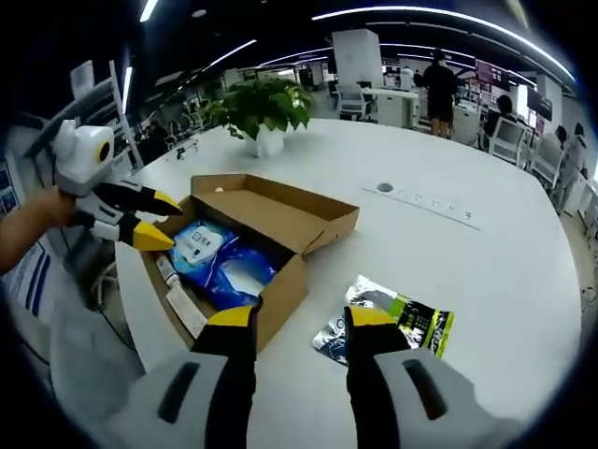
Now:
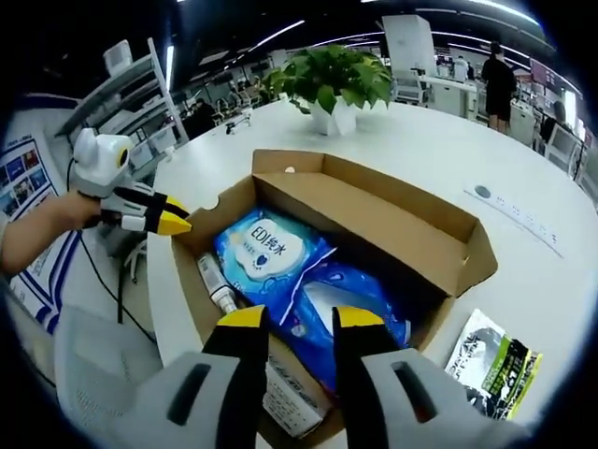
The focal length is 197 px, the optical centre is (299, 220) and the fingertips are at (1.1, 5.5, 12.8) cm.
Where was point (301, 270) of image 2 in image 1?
[217, 252]
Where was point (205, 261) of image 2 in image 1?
[161, 260]
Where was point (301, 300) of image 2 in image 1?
[218, 271]
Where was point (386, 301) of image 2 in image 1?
[268, 265]
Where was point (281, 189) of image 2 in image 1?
[210, 205]
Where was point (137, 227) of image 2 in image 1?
[110, 236]
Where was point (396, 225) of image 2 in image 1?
[283, 220]
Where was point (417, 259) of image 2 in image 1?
[284, 236]
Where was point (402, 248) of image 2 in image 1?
[275, 231]
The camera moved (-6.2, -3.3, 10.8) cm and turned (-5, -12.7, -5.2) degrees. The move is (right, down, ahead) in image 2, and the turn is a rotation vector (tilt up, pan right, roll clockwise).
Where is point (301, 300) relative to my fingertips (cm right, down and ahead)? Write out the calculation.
Match in image 1: (218, 271)
Lens distortion: small
With the camera's turn undone = (218, 271) rotated by (5, 12.7, 5.2) degrees = (263, 245)
Shift in y = 245 - 300 = -55 px
Pixels from centre = 245 - 220 = 25 px
Depth = (focal length · move down - pixels from centre · move ahead) / shift = (197 · (-3.3) - 25 · 10.8) / (-55) = (-650.1 - 270) / (-55) = -920.1 / (-55) = 16.7 cm
Right of the camera ≈ 0.2 cm
Down from the camera ≈ 7.2 cm
Offset = (right, down, depth) - fingertips = (0.2, 7.2, 16.7) - (1.1, 5.5, 12.8) = (-0.9, 1.7, 3.9) cm
If I closed now, would that point be between the fingertips? no
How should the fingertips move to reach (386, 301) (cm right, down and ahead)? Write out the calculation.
Match in image 1: (268, 265)
Lens distortion: too large to triangulate
Depth by eye ≈ 14.3 cm
Right of the camera ≈ 7.2 cm
Down from the camera ≈ 6.7 cm
Offset = (right, down, depth) - fingertips = (7.2, 6.7, 14.3) - (1.1, 5.5, 12.8) = (6.1, 1.2, 1.5) cm
If I closed now, would that point be between the fingertips? no
